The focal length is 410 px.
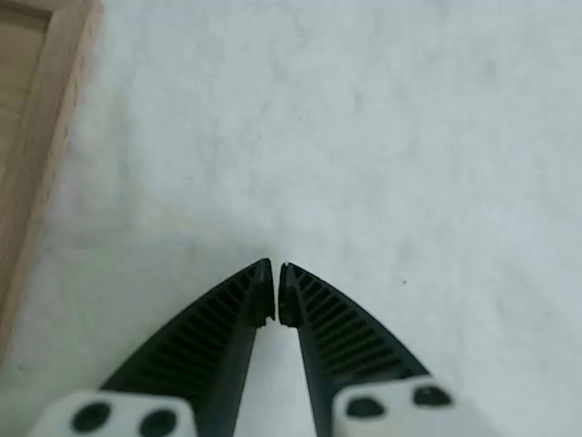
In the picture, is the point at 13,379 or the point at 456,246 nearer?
the point at 13,379

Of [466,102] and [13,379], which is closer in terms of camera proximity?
[13,379]

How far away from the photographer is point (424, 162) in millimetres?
189

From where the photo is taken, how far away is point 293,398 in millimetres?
164

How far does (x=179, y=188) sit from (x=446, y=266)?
122mm

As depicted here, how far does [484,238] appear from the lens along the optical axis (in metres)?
0.20

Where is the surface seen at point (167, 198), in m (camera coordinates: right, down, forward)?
(-0.053, -0.008, 0.161)

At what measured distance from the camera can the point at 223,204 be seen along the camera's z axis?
0.16 metres

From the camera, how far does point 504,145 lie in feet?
0.66

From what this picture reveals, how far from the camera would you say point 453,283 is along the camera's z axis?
189mm

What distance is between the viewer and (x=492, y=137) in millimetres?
199

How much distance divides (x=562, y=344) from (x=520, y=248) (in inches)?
2.04

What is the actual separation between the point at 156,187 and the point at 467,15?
0.17m

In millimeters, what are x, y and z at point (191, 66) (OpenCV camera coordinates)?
(-44, -61, 164)

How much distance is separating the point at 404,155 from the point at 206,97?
0.293ft

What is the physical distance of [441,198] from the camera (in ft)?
0.62

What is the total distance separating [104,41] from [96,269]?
0.288ft

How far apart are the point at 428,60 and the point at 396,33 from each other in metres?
0.02

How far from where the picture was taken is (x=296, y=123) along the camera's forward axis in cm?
17.3

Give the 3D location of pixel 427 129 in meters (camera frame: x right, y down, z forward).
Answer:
(0.058, -0.041, 0.190)

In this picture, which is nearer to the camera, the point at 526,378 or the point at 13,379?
the point at 13,379
